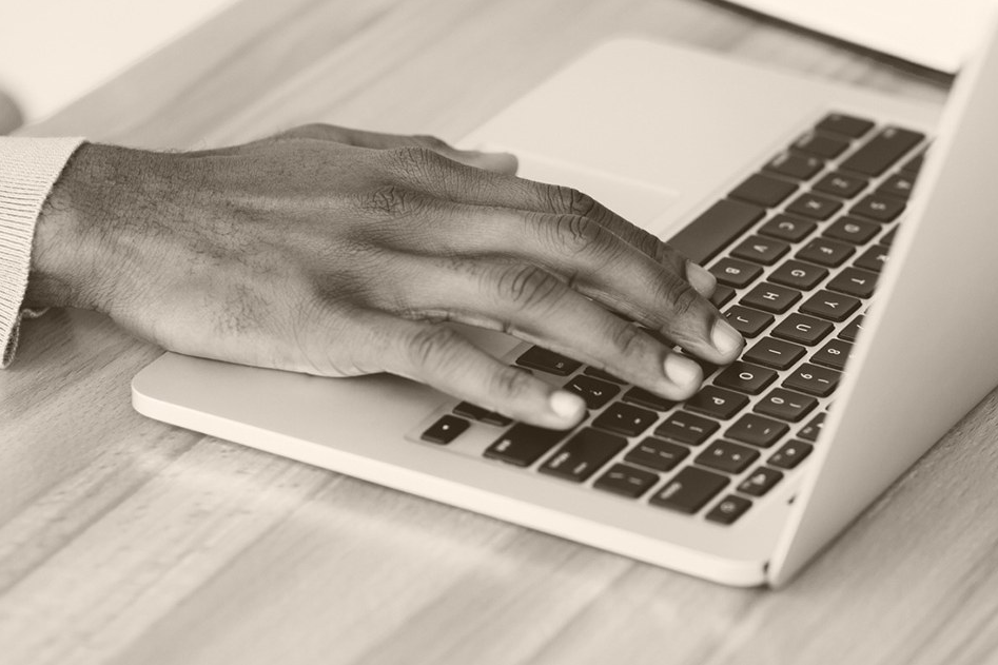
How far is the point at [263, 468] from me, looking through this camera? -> 0.961 meters
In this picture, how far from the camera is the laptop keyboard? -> 1.009 meters
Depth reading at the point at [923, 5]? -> 1.247 meters
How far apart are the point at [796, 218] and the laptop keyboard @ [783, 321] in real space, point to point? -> 0.077 meters
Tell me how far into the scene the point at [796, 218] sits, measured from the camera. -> 1.077 meters
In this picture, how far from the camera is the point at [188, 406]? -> 0.977 meters
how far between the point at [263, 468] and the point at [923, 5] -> 0.407 meters
